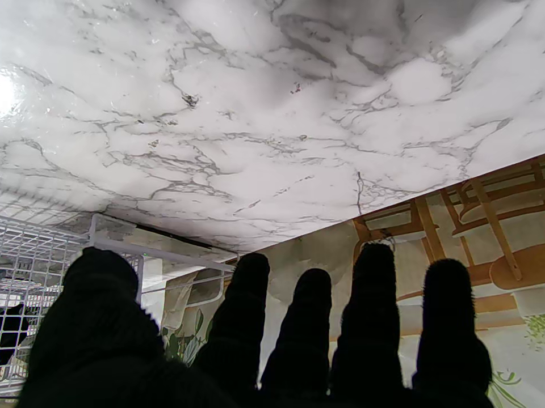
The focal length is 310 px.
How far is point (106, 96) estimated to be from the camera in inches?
7.35

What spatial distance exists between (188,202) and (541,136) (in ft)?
1.095

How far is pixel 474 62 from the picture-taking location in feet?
0.591

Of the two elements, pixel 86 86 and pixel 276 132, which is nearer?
pixel 86 86

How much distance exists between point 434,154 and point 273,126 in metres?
0.154

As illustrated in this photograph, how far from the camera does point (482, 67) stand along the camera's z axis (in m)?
0.183

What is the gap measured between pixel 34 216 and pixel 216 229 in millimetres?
192

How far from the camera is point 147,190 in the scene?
0.297 metres

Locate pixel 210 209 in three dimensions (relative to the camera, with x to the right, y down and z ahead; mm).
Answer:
(-69, 6, 352)

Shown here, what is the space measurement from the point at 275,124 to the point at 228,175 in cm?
8.3

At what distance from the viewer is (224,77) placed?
180 mm

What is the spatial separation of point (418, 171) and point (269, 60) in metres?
0.202

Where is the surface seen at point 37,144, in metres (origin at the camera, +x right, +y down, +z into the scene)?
(-0.162, -0.041, 0.222)

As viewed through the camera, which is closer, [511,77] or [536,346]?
[511,77]

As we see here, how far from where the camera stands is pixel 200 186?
0.977 feet

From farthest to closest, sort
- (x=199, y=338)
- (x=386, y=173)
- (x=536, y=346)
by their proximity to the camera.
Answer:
(x=199, y=338) > (x=536, y=346) > (x=386, y=173)

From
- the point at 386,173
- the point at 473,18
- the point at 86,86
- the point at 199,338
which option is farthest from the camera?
the point at 199,338

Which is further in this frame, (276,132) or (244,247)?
(244,247)

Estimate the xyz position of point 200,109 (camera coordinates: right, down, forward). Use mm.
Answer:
(-46, -60, 202)

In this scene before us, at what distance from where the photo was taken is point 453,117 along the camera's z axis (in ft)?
0.746

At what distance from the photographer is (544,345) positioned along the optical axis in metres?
0.380

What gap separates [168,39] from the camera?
15.6cm

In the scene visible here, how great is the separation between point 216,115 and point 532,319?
48.8 cm
